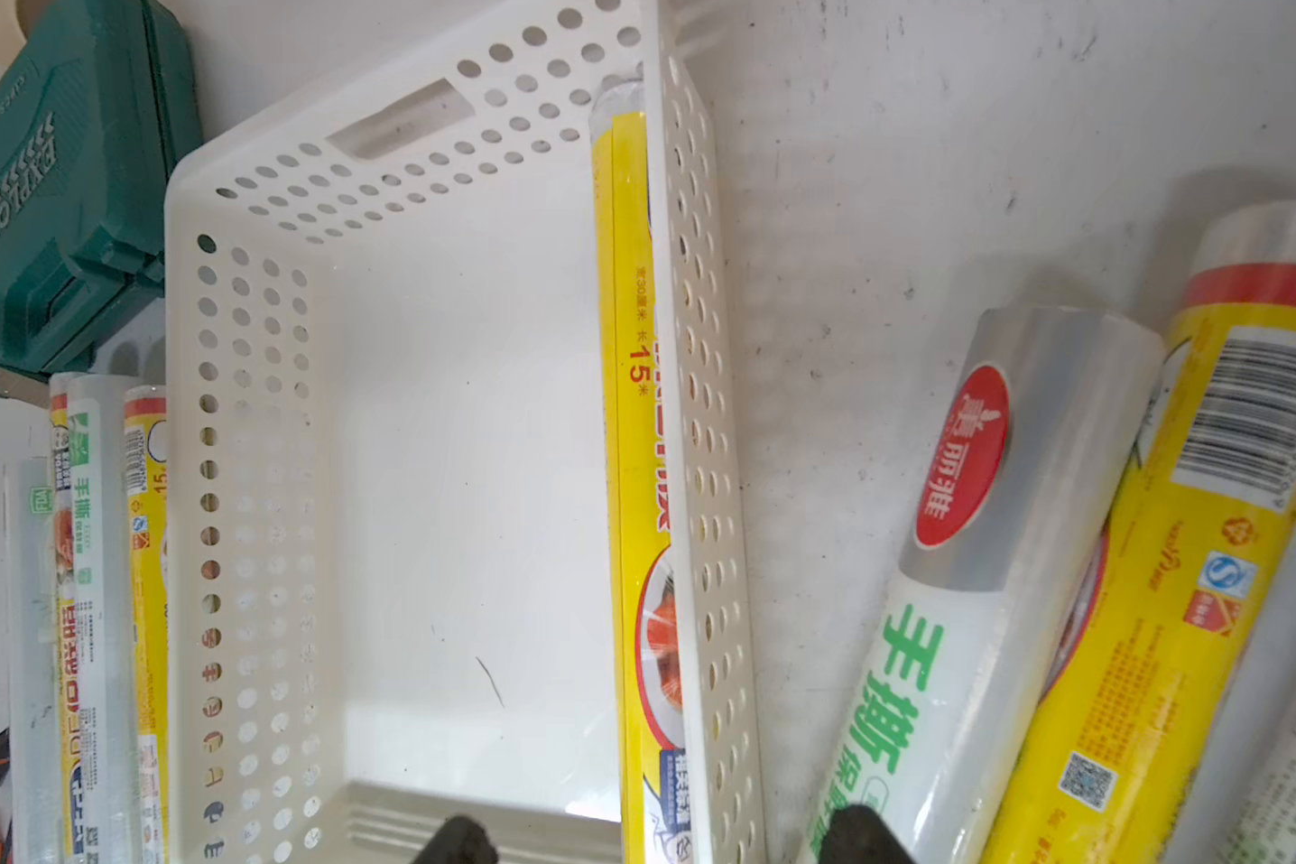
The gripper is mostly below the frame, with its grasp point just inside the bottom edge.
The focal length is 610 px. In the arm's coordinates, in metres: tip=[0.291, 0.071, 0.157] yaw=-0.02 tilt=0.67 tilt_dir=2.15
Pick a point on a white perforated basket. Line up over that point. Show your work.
White perforated basket: pixel (421, 117)
Going straight down, the gripper lands at: (801, 681)
Error right in the image ≈ -0.149 m
Error up in the image ≈ 0.219 m
Image right, in the arm's axes = (cos(yaw), sin(yaw)) = (cos(-0.02), sin(-0.02)) = (1.000, -0.020)
Image up, in the arm's axes = (-sin(yaw), cos(yaw)) = (0.020, 1.000)
Move = error right * image right + error up * image up = -0.149 * (1.000, -0.020) + 0.219 * (0.020, 1.000) = (-0.145, 0.222) m
Goal = tip + move = (0.291, 0.071) + (-0.145, 0.222) = (0.146, 0.293) m
Distance to move = sqrt((-0.145)^2 + 0.222^2) = 0.265 m
Lined up already (within 0.02 m)? 0.265 >= 0.02, so no
